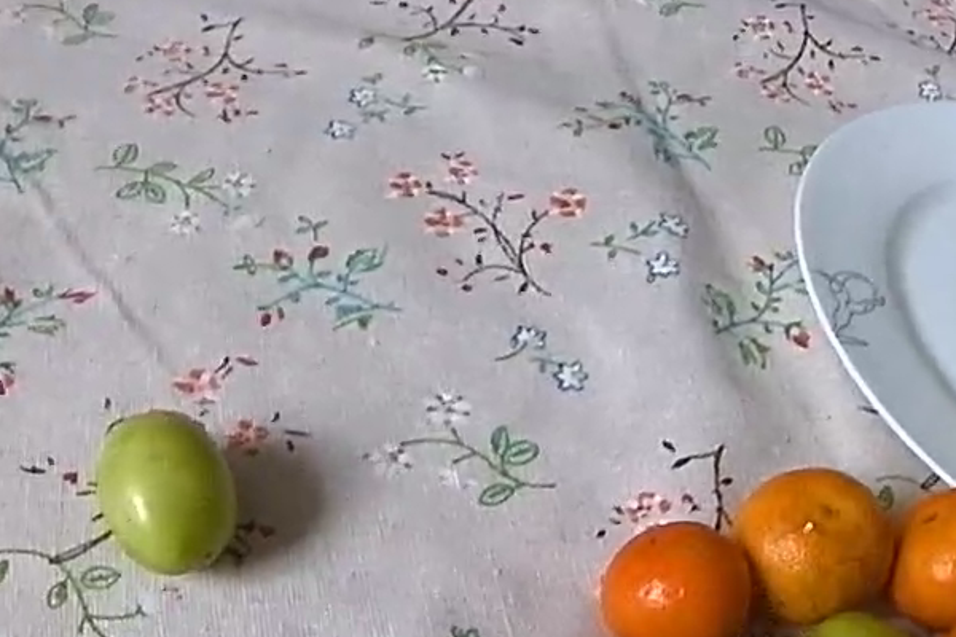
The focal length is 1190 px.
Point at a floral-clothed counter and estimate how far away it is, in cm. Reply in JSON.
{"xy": [403, 191], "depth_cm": 33.4}
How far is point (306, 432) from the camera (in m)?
0.272
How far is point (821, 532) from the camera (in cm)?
22.9
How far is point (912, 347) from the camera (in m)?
0.291
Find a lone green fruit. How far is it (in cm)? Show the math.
Location: (164, 489)
Edges: (147, 411), (185, 574)
Apparent size = √((185 − 147)² + (574 − 411)²) = 167 px
Physical size ≈ 3.4 cm
Depth = focal length × physical size ÷ apparent size = 1190 × 3.4 ÷ 167 = 24.2 cm
